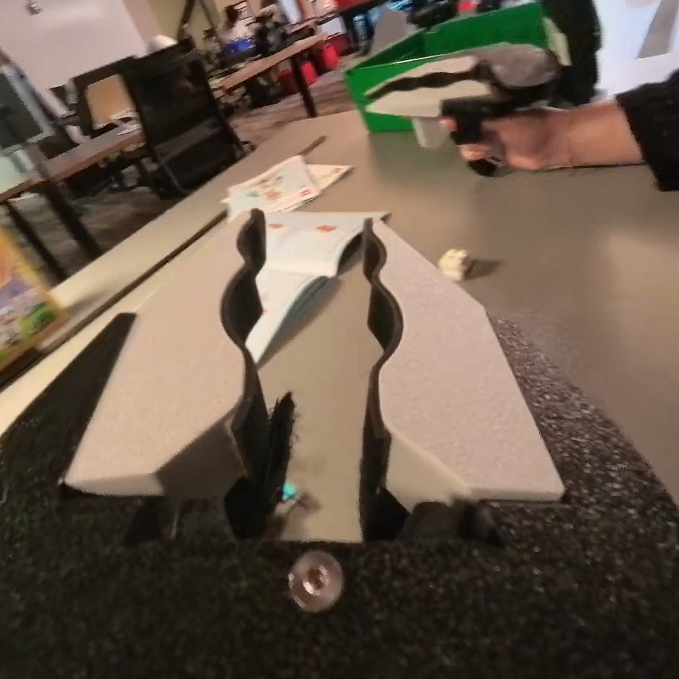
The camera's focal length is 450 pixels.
the spot at pixel <400, 464> depth from viewpoint: 7.5 cm
the spot at pixel <113, 336> depth from viewpoint: 8.6 cm
the spot at pixel <176, 418> depth from viewpoint: 7.3 cm
the spot at pixel <278, 279> depth from viewpoint: 40.6 cm
the spot at pixel <396, 81> depth from viewpoint: 38.3 cm
